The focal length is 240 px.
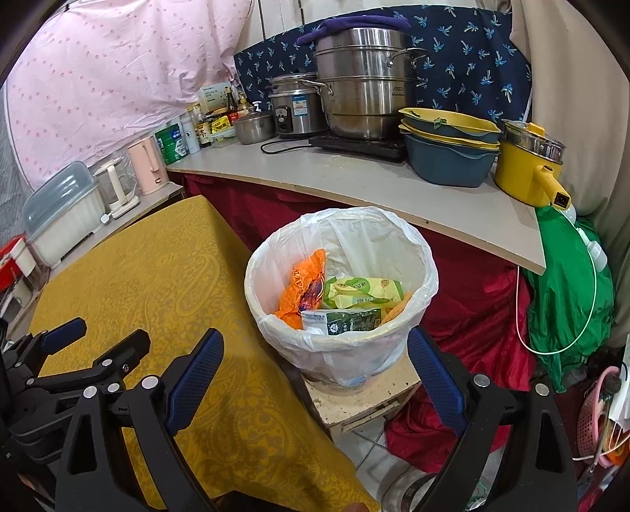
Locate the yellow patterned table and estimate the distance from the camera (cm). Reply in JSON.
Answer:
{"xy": [138, 268], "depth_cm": 39.7}

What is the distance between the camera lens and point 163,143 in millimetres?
876

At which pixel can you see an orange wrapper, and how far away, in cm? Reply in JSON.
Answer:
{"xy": [303, 288], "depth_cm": 39.1}

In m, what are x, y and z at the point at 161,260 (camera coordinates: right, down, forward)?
(-0.301, -0.008, 0.405)

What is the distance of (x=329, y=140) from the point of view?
0.613 m

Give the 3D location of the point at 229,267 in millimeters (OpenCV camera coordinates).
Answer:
(-153, 4, 413)

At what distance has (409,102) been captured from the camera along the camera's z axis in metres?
0.501

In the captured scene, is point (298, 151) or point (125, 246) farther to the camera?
point (298, 151)

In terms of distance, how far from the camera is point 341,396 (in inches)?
16.60

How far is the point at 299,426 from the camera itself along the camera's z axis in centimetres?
22.5

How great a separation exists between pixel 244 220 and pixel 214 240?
473mm

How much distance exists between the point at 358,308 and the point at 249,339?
0.171 meters

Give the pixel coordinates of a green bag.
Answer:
[567, 284]

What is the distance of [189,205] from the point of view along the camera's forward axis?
1.906 feet

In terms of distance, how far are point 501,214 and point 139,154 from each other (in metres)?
1.203

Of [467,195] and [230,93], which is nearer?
[467,195]

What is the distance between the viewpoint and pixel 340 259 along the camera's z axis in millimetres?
452

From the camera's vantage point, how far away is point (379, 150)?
538mm

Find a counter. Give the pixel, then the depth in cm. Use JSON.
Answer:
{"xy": [315, 177], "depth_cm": 51.3}

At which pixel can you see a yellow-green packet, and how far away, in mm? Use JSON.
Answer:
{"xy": [362, 294], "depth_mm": 371}

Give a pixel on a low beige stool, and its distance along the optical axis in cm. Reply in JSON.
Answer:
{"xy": [366, 398], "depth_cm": 41.3}

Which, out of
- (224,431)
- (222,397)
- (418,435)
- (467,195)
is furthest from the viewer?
(418,435)

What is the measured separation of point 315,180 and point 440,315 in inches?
18.78
